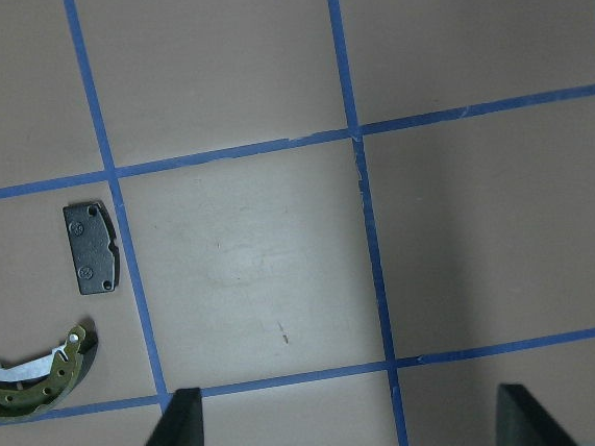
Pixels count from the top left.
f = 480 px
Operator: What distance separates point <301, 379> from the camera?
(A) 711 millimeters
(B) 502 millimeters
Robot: (B)
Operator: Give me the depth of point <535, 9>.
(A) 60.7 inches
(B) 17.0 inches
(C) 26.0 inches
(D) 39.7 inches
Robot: (B)
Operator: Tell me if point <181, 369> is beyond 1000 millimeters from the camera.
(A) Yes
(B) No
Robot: (B)
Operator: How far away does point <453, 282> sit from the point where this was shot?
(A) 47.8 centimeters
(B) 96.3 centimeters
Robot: (A)
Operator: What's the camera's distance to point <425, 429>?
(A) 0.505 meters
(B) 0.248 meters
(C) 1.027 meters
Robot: (A)
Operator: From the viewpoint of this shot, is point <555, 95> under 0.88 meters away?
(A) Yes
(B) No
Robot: (A)
